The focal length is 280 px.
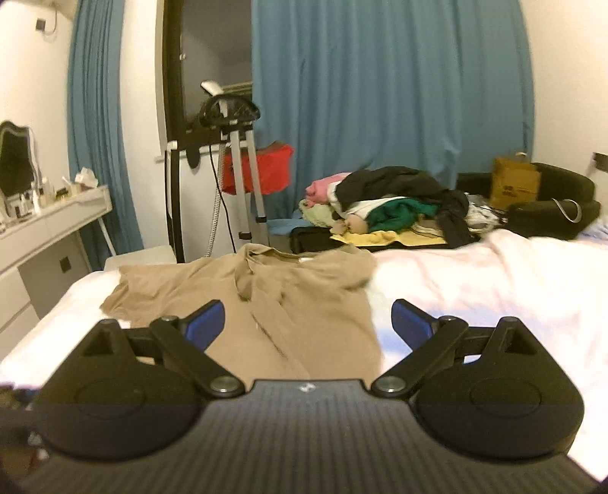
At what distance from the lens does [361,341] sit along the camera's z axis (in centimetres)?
35.5

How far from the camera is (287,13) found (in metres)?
1.153

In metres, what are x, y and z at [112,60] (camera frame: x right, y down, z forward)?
(-1.258, -1.124, 1.209)

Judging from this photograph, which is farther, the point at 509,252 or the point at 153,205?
the point at 153,205

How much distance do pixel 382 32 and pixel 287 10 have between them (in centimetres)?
52.2

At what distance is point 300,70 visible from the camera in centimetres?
129.7

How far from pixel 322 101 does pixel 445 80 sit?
710 millimetres

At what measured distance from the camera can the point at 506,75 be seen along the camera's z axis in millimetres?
1200

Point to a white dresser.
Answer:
[46,236]

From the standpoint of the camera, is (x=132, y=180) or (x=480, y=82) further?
(x=132, y=180)

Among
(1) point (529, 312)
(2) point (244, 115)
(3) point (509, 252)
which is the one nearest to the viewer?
(1) point (529, 312)

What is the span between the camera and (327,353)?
1.110 ft

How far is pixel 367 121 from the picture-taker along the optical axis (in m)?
1.396

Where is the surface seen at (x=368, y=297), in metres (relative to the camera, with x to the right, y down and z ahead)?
(0.101, 0.104, 0.464)

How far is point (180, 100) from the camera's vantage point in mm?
1533

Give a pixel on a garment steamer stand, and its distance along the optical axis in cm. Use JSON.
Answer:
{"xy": [236, 171], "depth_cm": 99.4}

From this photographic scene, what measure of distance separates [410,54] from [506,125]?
74.0 centimetres

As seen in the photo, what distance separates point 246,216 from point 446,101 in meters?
1.216

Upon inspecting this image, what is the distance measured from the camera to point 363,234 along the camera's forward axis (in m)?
1.149
